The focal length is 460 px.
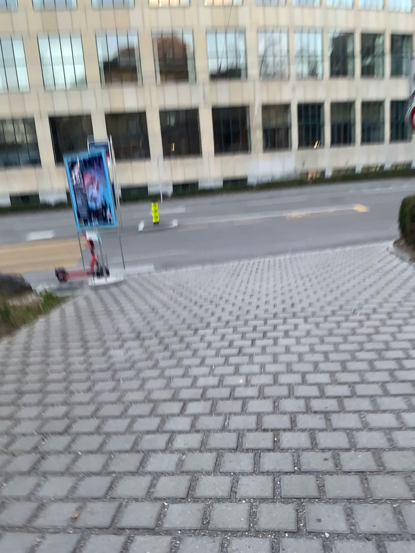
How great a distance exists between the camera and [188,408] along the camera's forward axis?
2967mm

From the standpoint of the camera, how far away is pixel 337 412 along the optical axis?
272 cm

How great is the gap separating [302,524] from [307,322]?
272cm

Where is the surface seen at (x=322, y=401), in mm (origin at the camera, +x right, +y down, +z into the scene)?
(716, 815, 2867)

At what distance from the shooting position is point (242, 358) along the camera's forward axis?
3.72m

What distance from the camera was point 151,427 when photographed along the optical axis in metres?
2.76

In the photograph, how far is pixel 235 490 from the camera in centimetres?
211

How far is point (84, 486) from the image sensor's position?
226 centimetres

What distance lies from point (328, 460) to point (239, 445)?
1.54 ft

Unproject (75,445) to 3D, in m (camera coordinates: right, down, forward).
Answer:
(-0.75, 1.00, 2.64)

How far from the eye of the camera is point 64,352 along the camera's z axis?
428cm

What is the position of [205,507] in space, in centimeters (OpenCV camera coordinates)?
(-1, 104, 202)

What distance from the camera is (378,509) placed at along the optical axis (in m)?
1.92

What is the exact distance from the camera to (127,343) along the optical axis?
4387mm

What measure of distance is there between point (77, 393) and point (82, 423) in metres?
0.49

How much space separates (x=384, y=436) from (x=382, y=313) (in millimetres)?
2206

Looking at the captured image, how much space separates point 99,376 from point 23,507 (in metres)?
1.51
